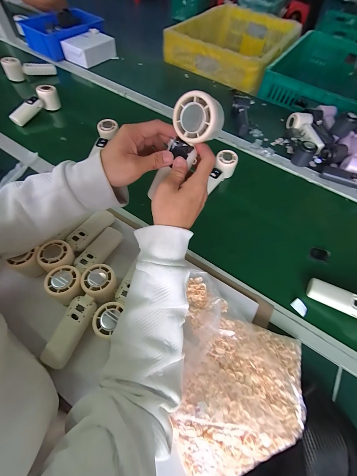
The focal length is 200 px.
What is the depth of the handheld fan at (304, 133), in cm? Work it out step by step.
Endpoints: (299, 112), (317, 155)
Actual size ≈ 15.4 cm
Apparent size = √((317 - 299)² + (155 - 112)²) = 47 px
Depth = focal length × actual size / apparent size = 200 × 15.4 / 47 = 65.5 cm
